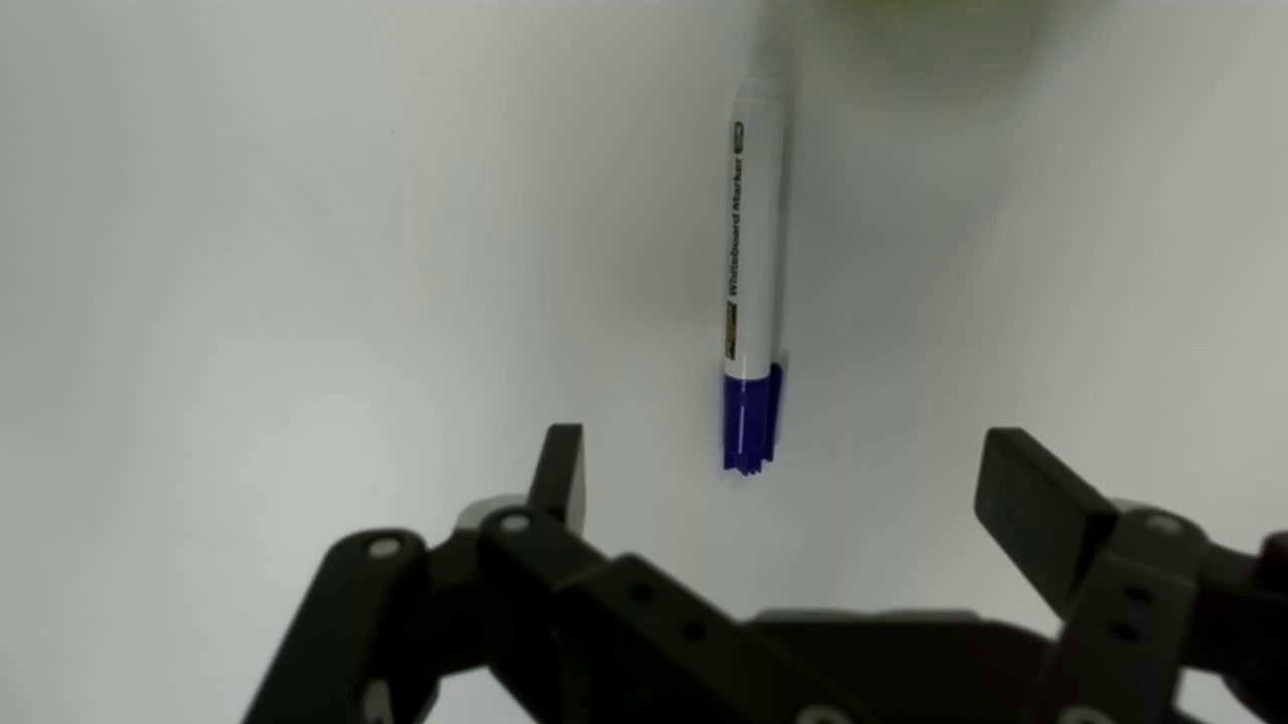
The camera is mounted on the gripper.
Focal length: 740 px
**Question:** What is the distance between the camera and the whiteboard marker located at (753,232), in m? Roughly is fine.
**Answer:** Looks like 0.23 m.

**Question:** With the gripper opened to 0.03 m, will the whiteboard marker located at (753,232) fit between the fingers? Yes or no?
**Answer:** Yes

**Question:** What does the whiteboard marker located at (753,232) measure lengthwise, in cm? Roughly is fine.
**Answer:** 14 cm, roughly.

